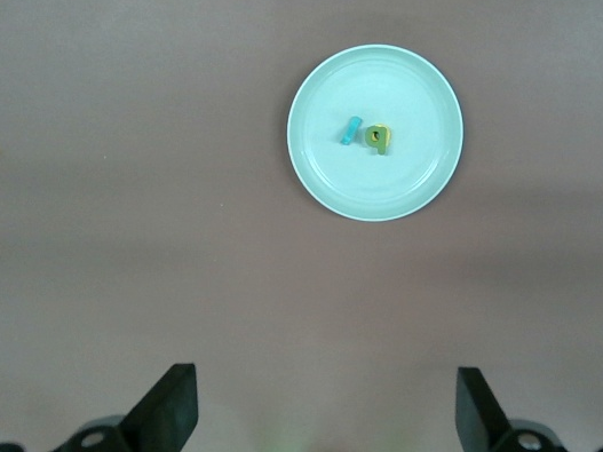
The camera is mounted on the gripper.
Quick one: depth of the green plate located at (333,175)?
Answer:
53.1 cm
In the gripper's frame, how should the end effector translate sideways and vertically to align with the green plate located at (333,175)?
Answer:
1.7 cm left; 6.5 cm up
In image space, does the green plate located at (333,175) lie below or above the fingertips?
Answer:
Above
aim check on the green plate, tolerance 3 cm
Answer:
Nope
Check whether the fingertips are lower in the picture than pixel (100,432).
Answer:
Nope
